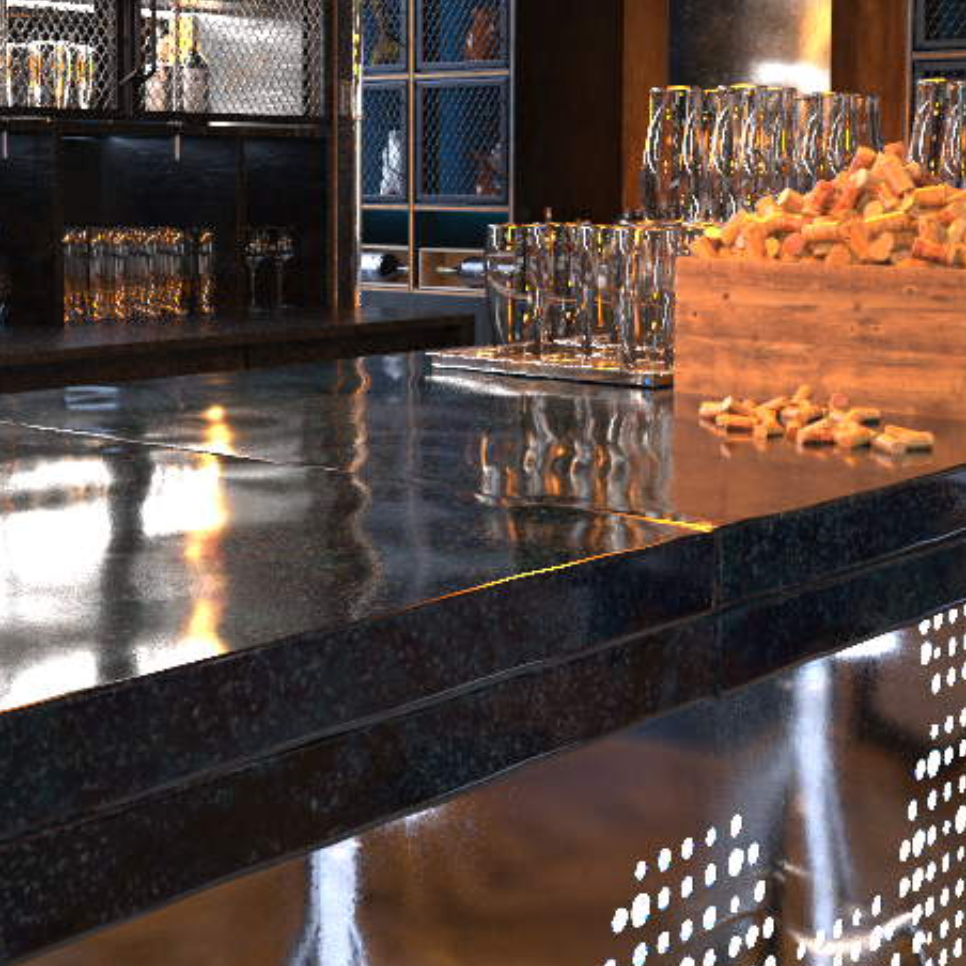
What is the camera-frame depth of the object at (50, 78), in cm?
490.2
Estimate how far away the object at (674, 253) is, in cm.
274.8
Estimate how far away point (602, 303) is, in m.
2.738
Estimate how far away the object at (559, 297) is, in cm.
291.4
